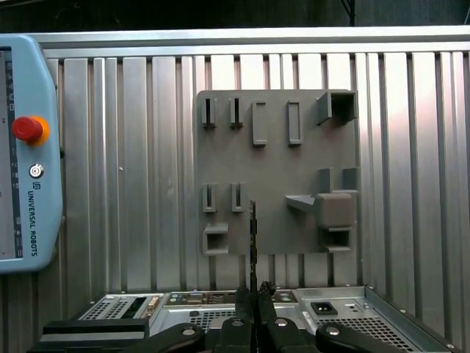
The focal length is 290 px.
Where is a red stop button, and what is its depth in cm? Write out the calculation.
Location: (26, 129)
Edges: (27, 117), (27, 142)
Size in pixels = 142 - 117 = 25 px
True size: about 2.9 cm
Distance from the camera = focal length * true size / size in pixels = 290 * 2.9 / 25 = 33.6 cm
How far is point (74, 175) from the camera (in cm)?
38.6
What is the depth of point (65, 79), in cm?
38.7
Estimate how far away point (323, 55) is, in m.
0.398
